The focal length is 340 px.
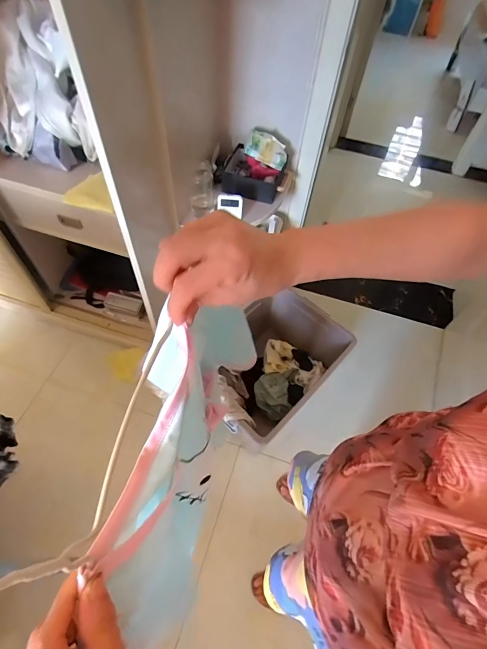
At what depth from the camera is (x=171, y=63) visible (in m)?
1.011

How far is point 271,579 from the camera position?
1.712 ft

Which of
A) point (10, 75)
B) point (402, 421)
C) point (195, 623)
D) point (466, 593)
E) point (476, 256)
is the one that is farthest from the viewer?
point (195, 623)

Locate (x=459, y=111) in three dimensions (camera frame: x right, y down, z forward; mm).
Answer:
(1305, -1285, 2080)

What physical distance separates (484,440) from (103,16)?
782mm

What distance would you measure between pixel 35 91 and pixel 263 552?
153.4 centimetres

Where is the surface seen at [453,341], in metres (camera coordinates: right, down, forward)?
(0.860, 0.072, 1.414)

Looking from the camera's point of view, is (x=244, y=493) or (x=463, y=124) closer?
(x=244, y=493)

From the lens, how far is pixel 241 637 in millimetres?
1070

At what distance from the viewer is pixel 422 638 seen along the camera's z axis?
20.3 centimetres

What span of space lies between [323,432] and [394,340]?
47.6 centimetres

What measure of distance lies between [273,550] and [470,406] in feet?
3.918

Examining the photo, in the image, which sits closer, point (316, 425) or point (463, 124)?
point (316, 425)

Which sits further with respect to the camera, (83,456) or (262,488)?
(83,456)

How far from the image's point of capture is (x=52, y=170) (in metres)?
0.973

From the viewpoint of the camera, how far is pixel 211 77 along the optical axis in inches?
40.73

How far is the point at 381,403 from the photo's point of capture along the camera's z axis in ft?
4.848

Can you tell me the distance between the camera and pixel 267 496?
123.0 centimetres

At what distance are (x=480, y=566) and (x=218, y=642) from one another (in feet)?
3.996

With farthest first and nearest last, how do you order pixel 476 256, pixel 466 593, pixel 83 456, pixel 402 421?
pixel 83 456 > pixel 402 421 > pixel 476 256 > pixel 466 593

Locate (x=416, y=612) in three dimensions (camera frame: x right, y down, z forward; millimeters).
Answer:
(107, 177, 212)

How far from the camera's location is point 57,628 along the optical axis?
195 mm

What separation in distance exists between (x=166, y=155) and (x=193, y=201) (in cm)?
20.0
